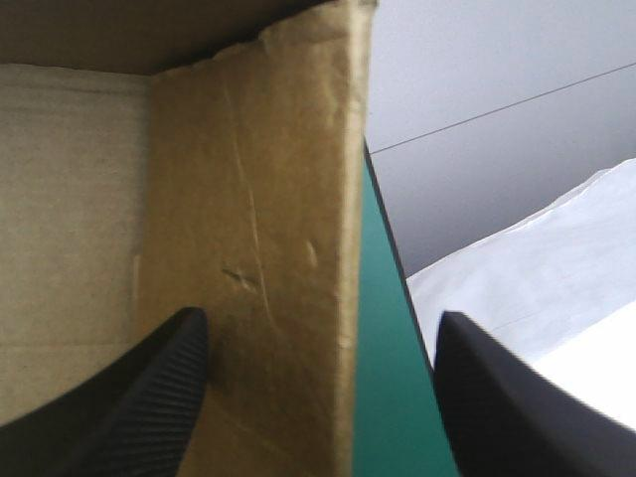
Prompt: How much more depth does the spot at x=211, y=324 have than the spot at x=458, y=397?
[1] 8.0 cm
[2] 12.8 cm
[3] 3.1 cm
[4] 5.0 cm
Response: 3

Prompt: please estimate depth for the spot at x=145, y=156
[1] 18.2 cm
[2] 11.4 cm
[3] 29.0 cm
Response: 1

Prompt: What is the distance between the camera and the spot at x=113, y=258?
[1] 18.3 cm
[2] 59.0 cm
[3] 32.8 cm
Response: 1

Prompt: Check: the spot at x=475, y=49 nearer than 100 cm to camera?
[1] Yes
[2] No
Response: 1

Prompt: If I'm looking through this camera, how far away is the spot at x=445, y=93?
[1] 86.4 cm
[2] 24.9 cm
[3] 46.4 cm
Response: 1

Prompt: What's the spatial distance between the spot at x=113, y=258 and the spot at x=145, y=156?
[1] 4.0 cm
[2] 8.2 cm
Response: 1

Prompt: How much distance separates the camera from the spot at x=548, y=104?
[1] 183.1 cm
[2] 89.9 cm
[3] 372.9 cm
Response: 2

